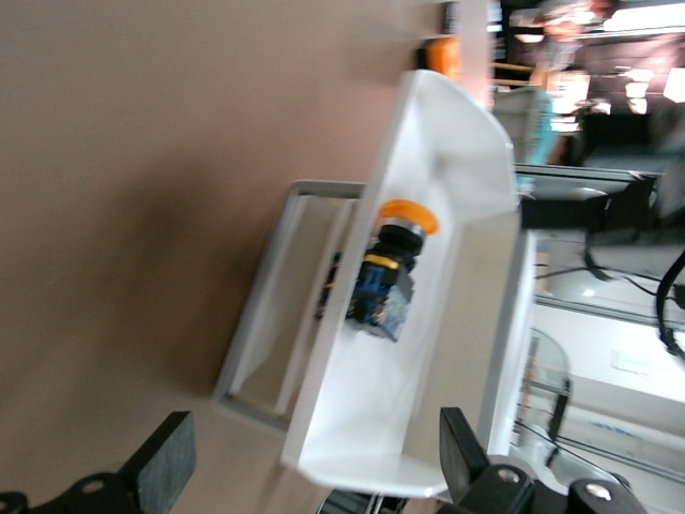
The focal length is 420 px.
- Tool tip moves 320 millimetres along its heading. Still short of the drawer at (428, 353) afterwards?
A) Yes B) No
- B) No
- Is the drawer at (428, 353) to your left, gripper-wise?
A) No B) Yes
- A) No
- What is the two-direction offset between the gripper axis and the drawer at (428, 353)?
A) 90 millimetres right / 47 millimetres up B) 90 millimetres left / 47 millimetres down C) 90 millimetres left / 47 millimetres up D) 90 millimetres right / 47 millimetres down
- D) 90 millimetres right / 47 millimetres down
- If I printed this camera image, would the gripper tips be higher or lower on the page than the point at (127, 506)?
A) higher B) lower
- A) higher
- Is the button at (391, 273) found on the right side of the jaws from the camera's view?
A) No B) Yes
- B) Yes
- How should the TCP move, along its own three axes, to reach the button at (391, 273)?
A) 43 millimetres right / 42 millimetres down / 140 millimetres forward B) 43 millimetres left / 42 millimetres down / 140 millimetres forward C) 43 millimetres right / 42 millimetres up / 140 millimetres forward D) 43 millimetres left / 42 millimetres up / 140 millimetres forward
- C) 43 millimetres right / 42 millimetres up / 140 millimetres forward
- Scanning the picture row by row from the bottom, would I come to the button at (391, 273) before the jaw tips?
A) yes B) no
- B) no
